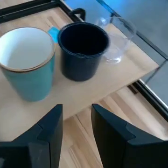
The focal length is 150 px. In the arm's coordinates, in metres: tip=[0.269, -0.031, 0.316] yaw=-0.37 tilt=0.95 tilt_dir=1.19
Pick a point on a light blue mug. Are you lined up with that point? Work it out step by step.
Light blue mug: at (26, 63)
Spot straight below the gripper: (67, 163)
Offset right in the picture ~ -0.066 m
Offset up in the picture ~ 0.104 m
Picture right, in the arm's axes = (cos(yaw), sin(yaw)) = (cos(-0.37), sin(-0.37)) = (0.932, -0.362)
Picture up, in the arm's axes = (-sin(yaw), cos(yaw)) = (0.362, 0.932)
Move = offset right * picture right + offset up * picture up = -0.066 * (0.932, -0.362) + 0.104 * (0.362, 0.932) = (-0.024, 0.121) m
Target = tip + move = (0.269, -0.031) + (-0.024, 0.121) = (0.245, 0.090) m
Distance to move = sqrt((-0.024)**2 + 0.121**2) = 0.123 m
Lined up (within 0.02 m)? 0.123 >= 0.02, so no
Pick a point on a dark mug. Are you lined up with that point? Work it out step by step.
Dark mug: at (83, 44)
Spot straight below the gripper: (67, 163)
Offset right in the picture ~ 0.034 m
Offset up in the picture ~ 0.223 m
Picture right, in the arm's axes = (cos(yaw), sin(yaw)) = (cos(-0.37), sin(-0.37)) = (0.932, -0.362)
Picture up, in the arm's axes = (-sin(yaw), cos(yaw)) = (0.362, 0.932)
Move = offset right * picture right + offset up * picture up = 0.034 * (0.932, -0.362) + 0.223 * (0.362, 0.932) = (0.112, 0.196) m
Target = tip + move = (0.269, -0.031) + (0.112, 0.196) = (0.381, 0.165) m
Distance to move = sqrt(0.112**2 + 0.196**2) = 0.226 m
Lined up (within 0.02 m)? 0.226 >= 0.02, so no
